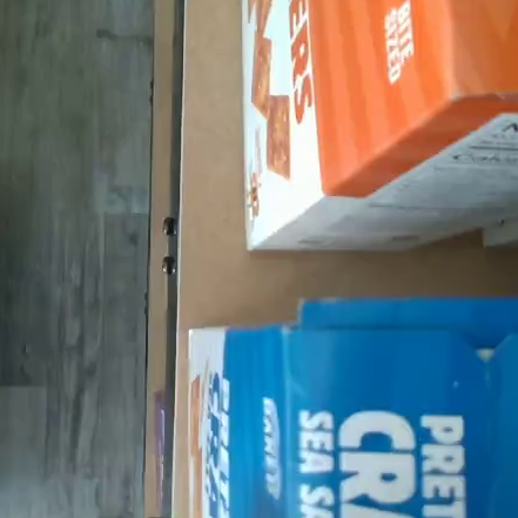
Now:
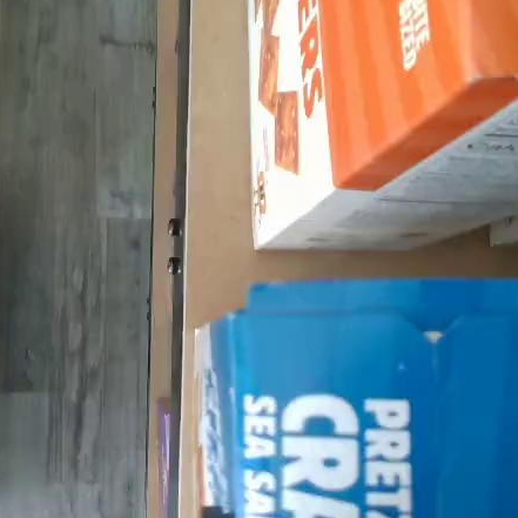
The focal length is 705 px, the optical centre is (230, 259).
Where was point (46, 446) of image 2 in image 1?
[44, 441]
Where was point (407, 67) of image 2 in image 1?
[392, 80]
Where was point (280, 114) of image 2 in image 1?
[272, 117]
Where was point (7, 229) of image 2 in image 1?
[5, 224]
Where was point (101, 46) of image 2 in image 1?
[98, 40]
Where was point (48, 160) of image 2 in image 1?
[46, 154]
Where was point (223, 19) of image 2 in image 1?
[217, 19]
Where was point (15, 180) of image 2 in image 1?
[13, 174]
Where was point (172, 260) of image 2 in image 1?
[166, 259]
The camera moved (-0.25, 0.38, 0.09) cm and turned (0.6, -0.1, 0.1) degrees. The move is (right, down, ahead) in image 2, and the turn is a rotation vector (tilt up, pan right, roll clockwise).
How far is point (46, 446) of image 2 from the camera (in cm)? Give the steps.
In image 1: (44, 441)
Lens distortion: small
Without the rotation = (44, 441) rotated by (-0.6, 0.1, -0.1) degrees = (45, 449)
Disparity in y = 449 - 446 = 3 px, too small to triangulate
Estimated depth ≈ 98.7 cm
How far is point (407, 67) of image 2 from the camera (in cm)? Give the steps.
In image 1: (392, 80)
Lens distortion: small
Without the rotation = (392, 80) rotated by (-0.6, 0.1, -0.1) degrees = (393, 87)
Disparity in y = 87 - 67 = 20 px
Pixels from centre = 87 - 259 = -172 px
Depth = (focal length * move down - pixels from centre * move ahead) / disparity = (705 * 0.38 - (-172) * 0.09) / 20 = (267.9 - (-15.48)) / 20 = 283.38 / 20 = 14.2 cm
